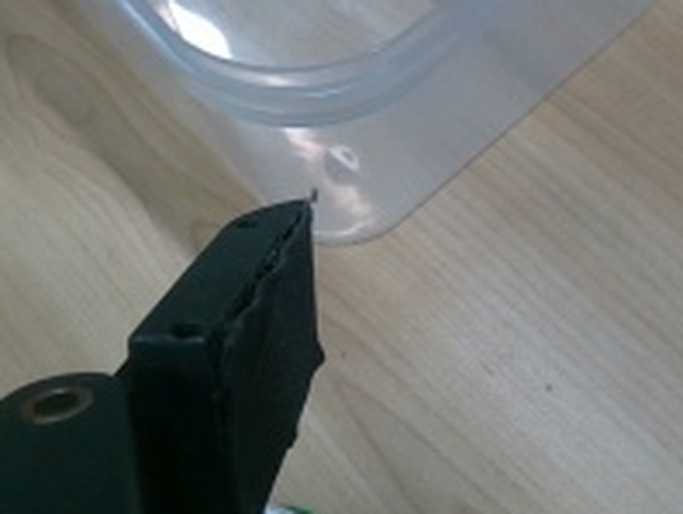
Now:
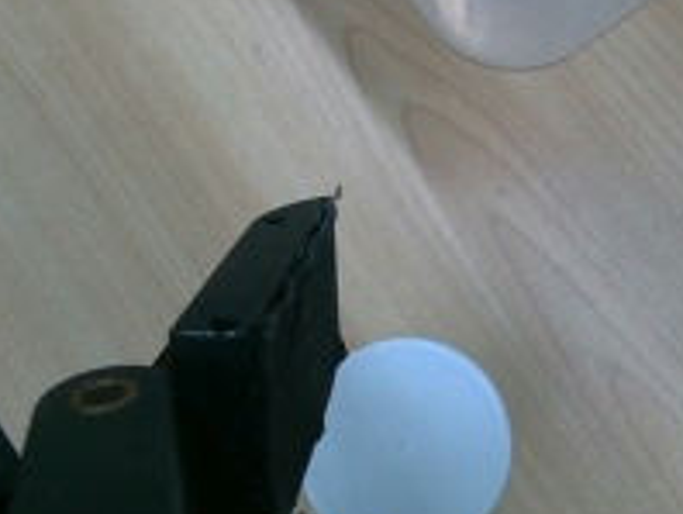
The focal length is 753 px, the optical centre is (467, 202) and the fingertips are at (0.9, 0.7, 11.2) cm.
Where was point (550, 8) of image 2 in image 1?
[370, 188]
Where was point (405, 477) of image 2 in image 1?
out of view
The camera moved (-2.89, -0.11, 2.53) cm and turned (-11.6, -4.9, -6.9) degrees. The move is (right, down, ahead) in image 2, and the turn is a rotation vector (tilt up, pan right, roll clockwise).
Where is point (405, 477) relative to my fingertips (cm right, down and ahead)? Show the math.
Same point in image 1: out of view, so can't triangulate
Depth ≈ 14.0 cm
Right of the camera = (x − centre x) × depth / focal length = (405 − 467) × 14.0 / 753 = -1.2 cm
Down from the camera = (y − centre y) × depth / focal length = (477 − 202) × 14.0 / 753 = 5.1 cm
From the fingertips = (right, down, depth) − fingertips = (-1.2, 5.1, 14.0) − (0.9, 0.7, 11.2) = (-2.1, 4.4, 2.8) cm
Between the fingers? no
